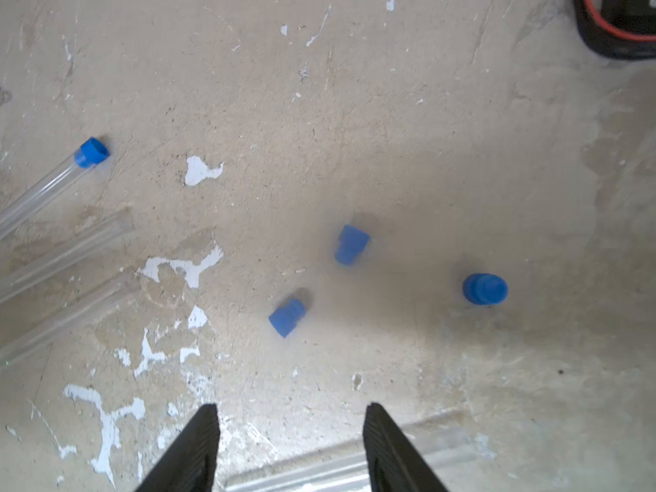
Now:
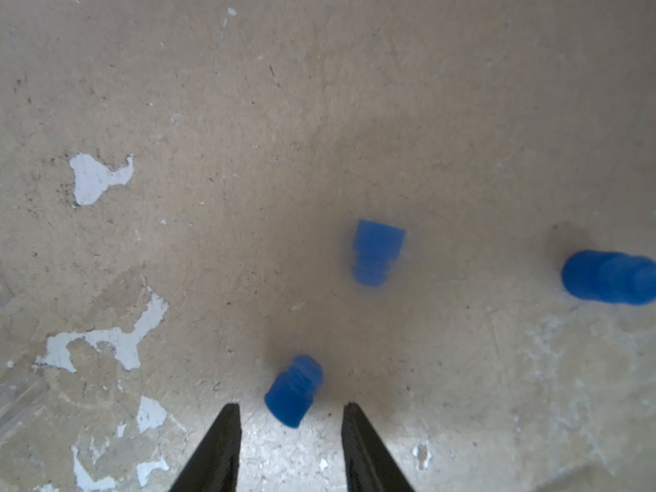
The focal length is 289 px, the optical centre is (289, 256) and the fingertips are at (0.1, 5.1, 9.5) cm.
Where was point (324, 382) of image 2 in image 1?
[306, 318]
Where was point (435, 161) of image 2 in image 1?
[398, 201]
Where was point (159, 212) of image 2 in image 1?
[231, 198]
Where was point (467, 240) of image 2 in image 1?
[409, 252]
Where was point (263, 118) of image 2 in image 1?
[303, 157]
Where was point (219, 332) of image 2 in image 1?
[249, 276]
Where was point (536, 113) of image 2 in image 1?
[463, 186]
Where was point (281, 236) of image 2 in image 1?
[299, 227]
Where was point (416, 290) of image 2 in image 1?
[373, 276]
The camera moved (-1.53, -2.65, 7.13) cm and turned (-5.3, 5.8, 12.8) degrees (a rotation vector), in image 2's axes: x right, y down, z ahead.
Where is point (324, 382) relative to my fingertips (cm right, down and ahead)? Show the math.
Match in image 1: (306, 318)
Lens distortion: small
Without the rotation = (306, 318) rotated by (5.3, -5.8, -12.8) degrees = (287, 289)
Shift in y = 289 − 382 = -93 px
Pixels from centre = 289 − 256 = 33 px
Depth = (focal length × move down − pixels from centre × move ahead) / shift = (289 × (-2.65) − 33 × 7.13) / (-93) = (-765.85 − 235.29) / (-93) = -1001.14 / (-93) = 10.8 cm
Right of the camera ≈ 1.3 cm
Down from the camera ≈ 4.4 cm
Offset = (right, down, depth) − fingertips = (1.3, 4.4, 10.8) − (0.1, 5.1, 9.5) = (1.2, -0.7, 1.3) cm
Between the fingers? maybe
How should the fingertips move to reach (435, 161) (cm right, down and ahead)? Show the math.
Match in image 1: (398, 201)
Lens distortion: small
Without the rotation = (398, 201) rotated by (5.3, -5.8, -12.8) degrees = (351, 155)
Shift in x = 351 − 435 = -84 px
Pixels from centre = 351 − 289 = 62 px
Depth = (focal length × move right − pixels from centre × move ahead) / shift = (289 × (-1.53) − 62 × 7.13) / (-84) = (-442.17 − 442.06) / (-84) = -884.23 / (-84) = 10.5 cm
Right of the camera ≈ 5.3 cm
Down from the camera ≈ -3.2 cm
Offset = (right, down, depth) − fingertips = (5.3, -3.2, 10.5) − (0.1, 5.1, 9.5) = (5.2, -8.3, 1.0) cm
Between the fingers? no
